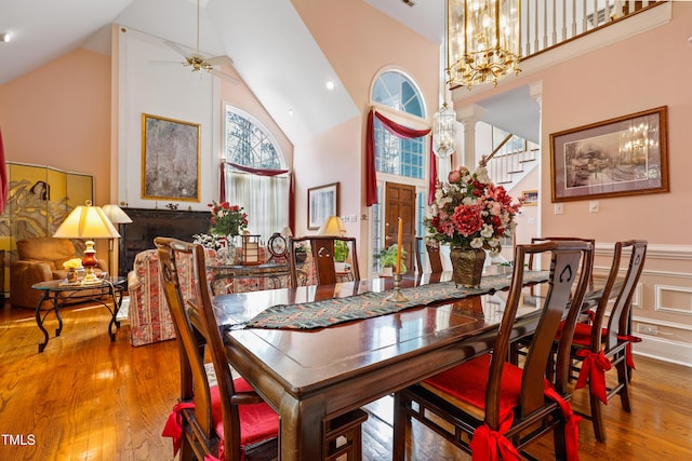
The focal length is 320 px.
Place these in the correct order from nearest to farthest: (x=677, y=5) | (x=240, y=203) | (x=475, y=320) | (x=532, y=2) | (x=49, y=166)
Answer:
(x=475, y=320) < (x=677, y=5) < (x=532, y=2) < (x=49, y=166) < (x=240, y=203)

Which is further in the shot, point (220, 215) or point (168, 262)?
point (220, 215)

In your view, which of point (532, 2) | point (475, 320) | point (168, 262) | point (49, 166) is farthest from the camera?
point (49, 166)

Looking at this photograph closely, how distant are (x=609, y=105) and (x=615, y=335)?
242 centimetres

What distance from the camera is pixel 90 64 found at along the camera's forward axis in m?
5.60

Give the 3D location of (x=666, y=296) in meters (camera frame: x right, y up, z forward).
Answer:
(2.72, -0.56, 2.72)

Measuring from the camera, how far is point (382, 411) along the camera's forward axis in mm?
1899

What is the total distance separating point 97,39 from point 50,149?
2062 mm

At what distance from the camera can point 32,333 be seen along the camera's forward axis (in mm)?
3221

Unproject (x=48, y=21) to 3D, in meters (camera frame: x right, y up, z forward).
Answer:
(-3.77, 2.65, 4.05)

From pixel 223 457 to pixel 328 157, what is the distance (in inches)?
222

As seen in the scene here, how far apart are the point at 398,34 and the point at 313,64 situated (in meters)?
1.91

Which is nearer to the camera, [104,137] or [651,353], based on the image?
[651,353]

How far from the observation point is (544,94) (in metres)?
3.54

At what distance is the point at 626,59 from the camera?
9.72 ft

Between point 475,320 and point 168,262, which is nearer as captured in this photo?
point 168,262

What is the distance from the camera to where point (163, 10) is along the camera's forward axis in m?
5.62

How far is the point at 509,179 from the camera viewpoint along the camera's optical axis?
25.1ft

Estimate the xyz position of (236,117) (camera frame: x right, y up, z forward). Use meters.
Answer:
(-2.39, 2.47, 6.98)

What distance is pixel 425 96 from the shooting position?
20.7 ft

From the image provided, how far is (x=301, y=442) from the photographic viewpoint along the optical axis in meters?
0.67

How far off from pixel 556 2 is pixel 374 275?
4397 mm

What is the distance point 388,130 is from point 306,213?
242 cm
